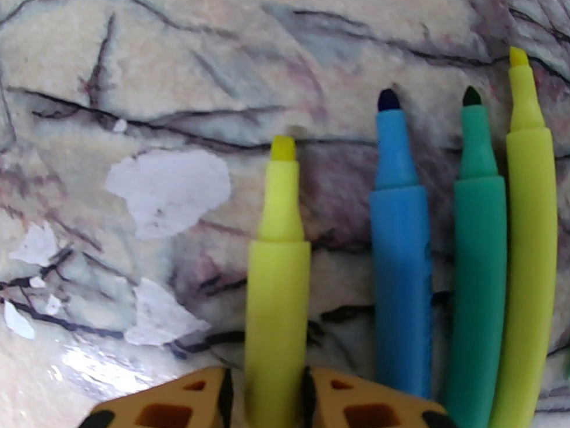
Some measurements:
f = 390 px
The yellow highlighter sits 2.5 centimetres from the gripper's fingertips.
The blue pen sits 4.2 centimetres from the gripper's fingertips.
